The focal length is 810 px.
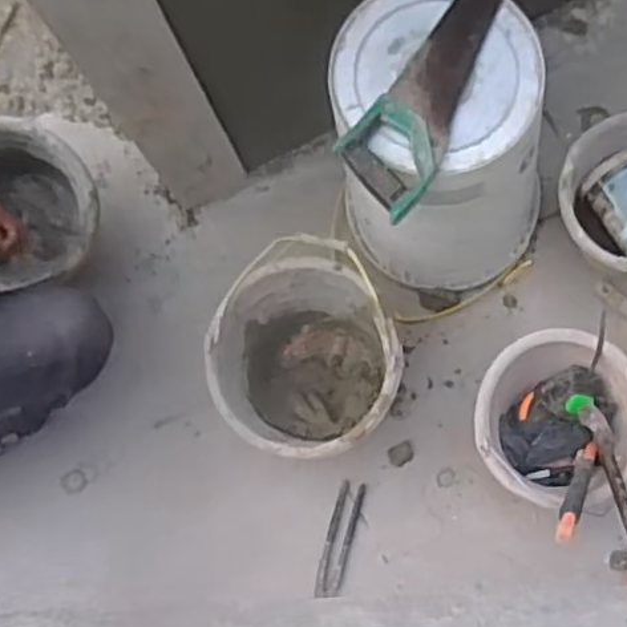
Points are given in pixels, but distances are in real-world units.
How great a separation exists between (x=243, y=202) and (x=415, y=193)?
0.512m

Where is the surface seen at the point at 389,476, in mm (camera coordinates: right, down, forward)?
(122, 259, 1270)

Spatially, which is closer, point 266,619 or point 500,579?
point 266,619

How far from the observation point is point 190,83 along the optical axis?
1221mm

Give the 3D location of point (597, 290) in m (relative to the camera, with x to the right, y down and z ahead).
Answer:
(0.455, -0.037, 1.280)

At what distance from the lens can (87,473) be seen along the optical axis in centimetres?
136.0

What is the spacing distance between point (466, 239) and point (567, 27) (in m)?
0.466

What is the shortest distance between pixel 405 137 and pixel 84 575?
82.0cm

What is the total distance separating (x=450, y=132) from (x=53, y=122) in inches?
31.31

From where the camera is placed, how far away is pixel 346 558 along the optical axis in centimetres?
123.8

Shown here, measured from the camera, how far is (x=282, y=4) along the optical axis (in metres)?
1.238

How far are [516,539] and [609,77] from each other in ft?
2.614

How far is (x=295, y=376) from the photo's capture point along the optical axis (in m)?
1.315

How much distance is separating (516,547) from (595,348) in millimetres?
330

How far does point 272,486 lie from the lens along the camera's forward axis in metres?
1.272

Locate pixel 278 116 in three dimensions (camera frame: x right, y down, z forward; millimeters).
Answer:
(-44, -299, 1406)

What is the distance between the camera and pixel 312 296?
4.152ft

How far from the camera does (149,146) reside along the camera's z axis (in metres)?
1.295

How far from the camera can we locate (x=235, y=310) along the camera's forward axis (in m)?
1.218
